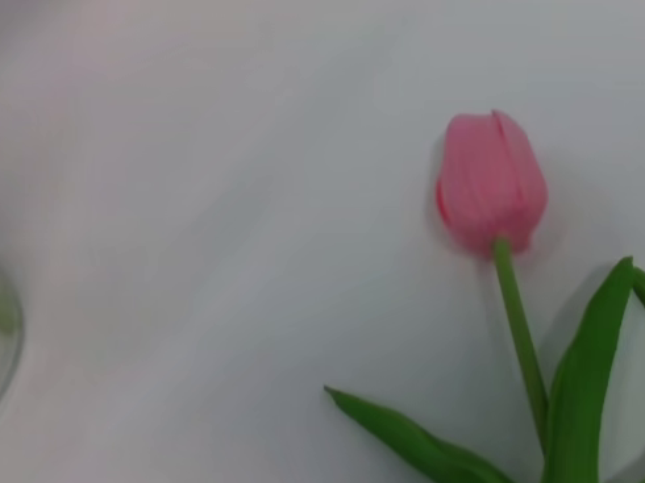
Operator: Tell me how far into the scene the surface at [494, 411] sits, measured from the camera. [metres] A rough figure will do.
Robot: around 0.24 metres
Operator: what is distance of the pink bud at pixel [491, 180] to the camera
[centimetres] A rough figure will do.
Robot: around 24 centimetres
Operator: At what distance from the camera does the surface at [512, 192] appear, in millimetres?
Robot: around 237 millimetres
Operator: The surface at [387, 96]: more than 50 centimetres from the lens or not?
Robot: no
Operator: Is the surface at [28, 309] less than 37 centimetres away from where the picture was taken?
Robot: yes
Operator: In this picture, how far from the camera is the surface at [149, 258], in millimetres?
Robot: around 269 millimetres
